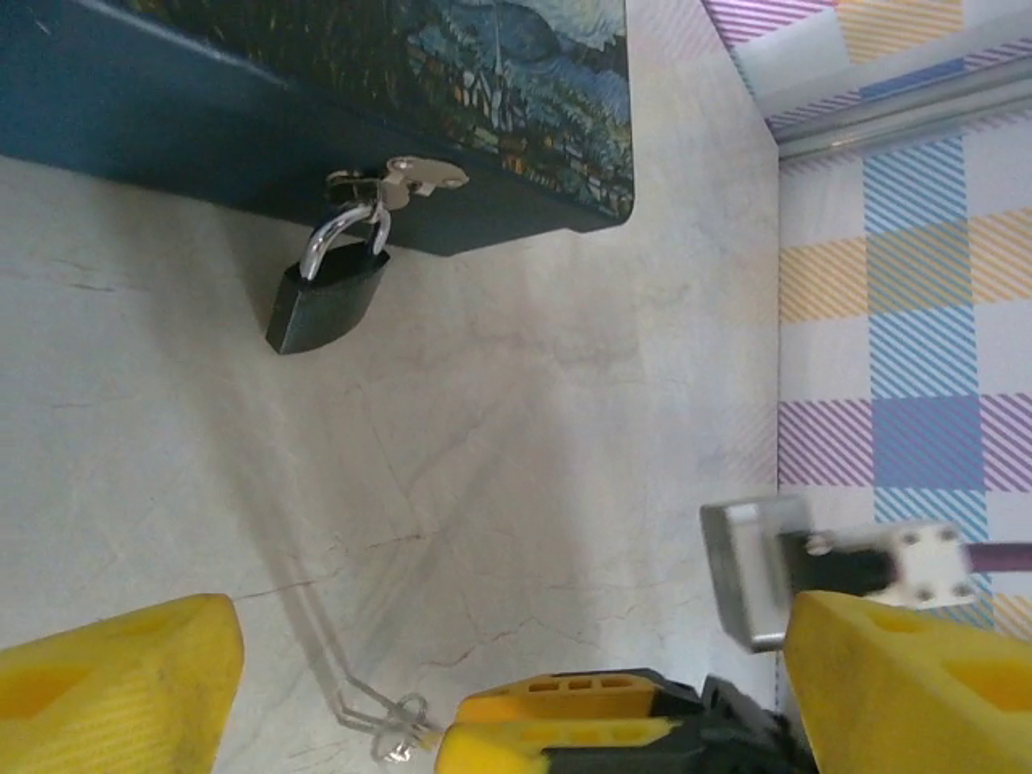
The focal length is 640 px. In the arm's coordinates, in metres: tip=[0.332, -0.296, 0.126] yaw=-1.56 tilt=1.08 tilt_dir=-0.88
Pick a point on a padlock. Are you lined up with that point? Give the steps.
Padlock: at (328, 289)
Going straight down, the gripper lands at: (151, 570)
Offset right in the picture ≈ 0.025 m
Offset up in the picture ≈ 0.071 m
Picture right, in the arm's axes = (cos(yaw), sin(yaw)) = (cos(-1.56), sin(-1.56)) = (0.011, -1.000)
Picture up, in the arm's axes = (-sin(yaw), cos(yaw)) = (1.000, 0.011)
Move = offset right · picture right + offset up · picture up = 0.025 · (0.011, -1.000) + 0.071 · (1.000, 0.011) = (0.071, -0.024) m
Goal = tip + move = (0.332, -0.296) + (0.071, -0.024) = (0.403, -0.320) m
Length of the move = √(0.071² + (-0.024)²) = 0.075 m
Lined up (within 0.02 m)? 0.075 ≥ 0.02, so no
